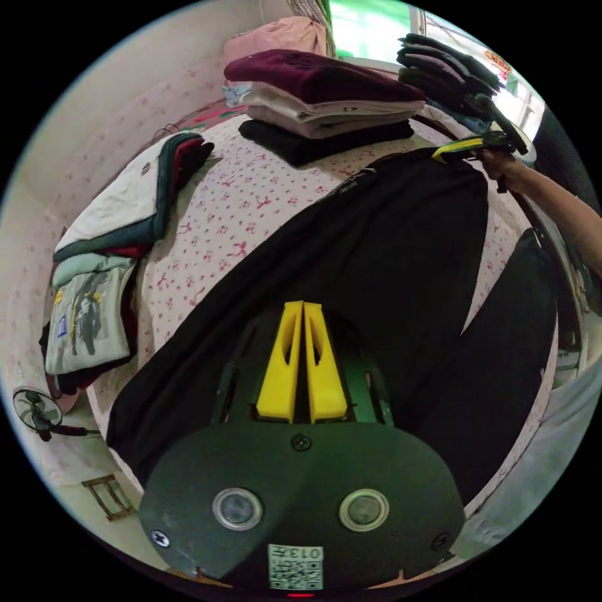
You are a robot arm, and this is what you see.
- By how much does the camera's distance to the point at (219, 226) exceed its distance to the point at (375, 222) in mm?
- approx. 35 mm
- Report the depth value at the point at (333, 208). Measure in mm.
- approx. 208 mm
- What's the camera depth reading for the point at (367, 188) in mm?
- approx. 215 mm
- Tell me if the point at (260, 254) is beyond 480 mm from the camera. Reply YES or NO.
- NO
